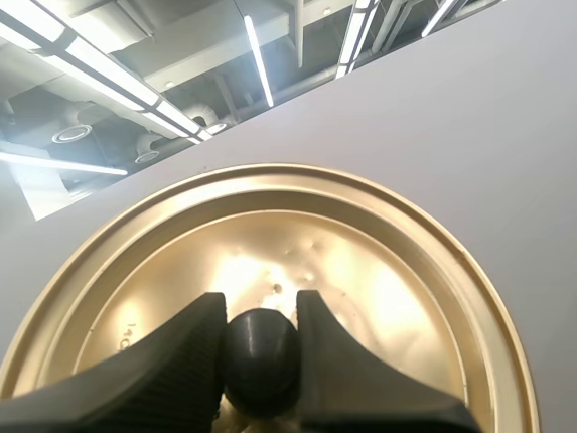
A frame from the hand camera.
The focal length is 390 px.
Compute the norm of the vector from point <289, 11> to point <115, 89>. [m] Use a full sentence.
A straight line from point <289, 11> to point <115, 89> would be 1.84 meters long.

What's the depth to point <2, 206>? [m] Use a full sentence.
From where the picture was taken, point <2, 206> is about 3.74 meters away.

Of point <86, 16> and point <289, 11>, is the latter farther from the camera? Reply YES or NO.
YES

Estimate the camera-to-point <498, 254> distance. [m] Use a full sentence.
The estimated depth of point <498, 254> from the camera is 0.56 meters.

